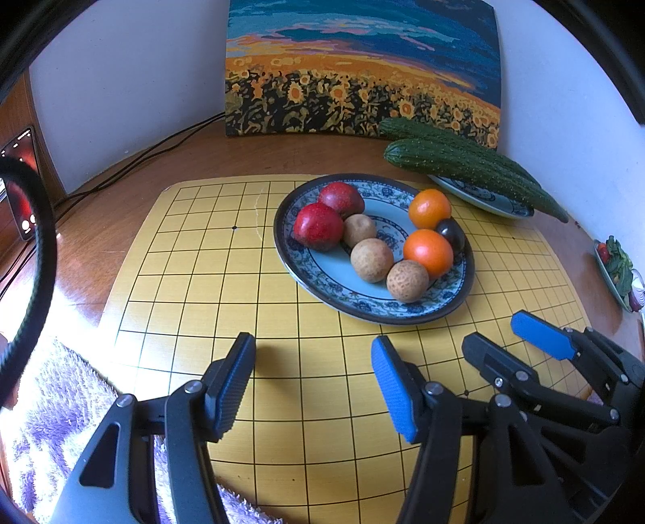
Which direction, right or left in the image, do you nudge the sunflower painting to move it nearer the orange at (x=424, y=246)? Right.
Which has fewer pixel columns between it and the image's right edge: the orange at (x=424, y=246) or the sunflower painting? The orange.
